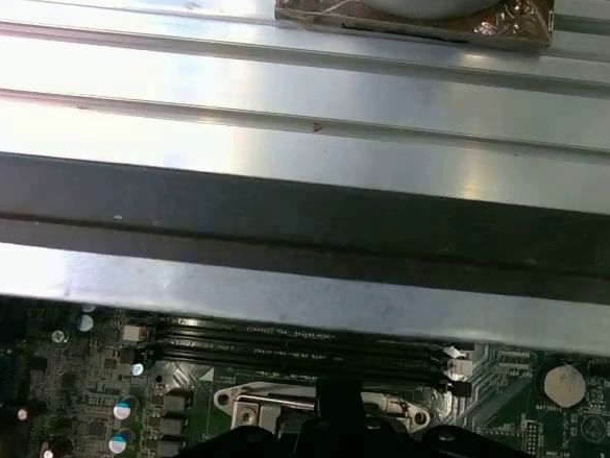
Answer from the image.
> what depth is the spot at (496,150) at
0.233 m
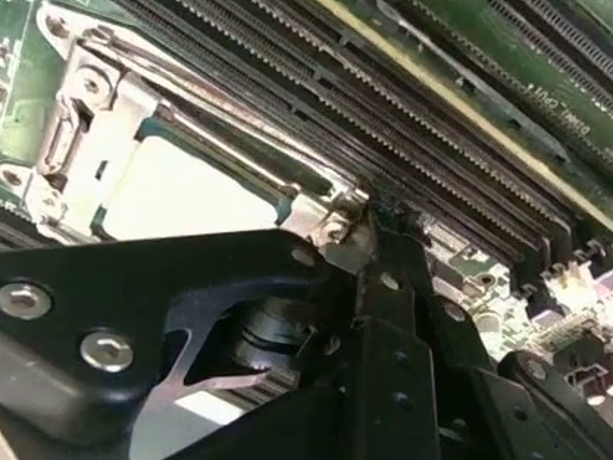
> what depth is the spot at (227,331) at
0.107 m
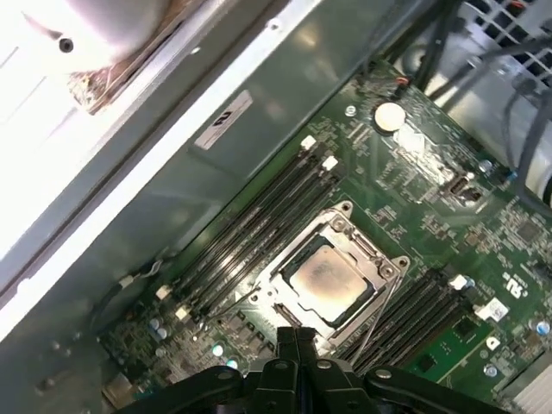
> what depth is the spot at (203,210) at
0.233 m
